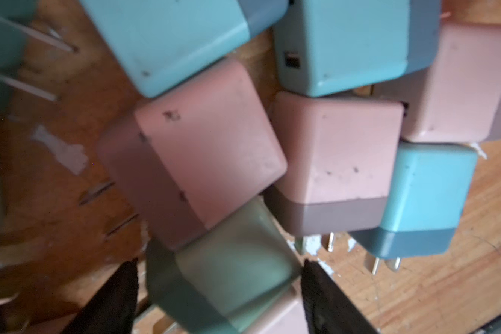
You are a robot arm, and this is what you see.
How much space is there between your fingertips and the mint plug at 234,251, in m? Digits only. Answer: 0.022
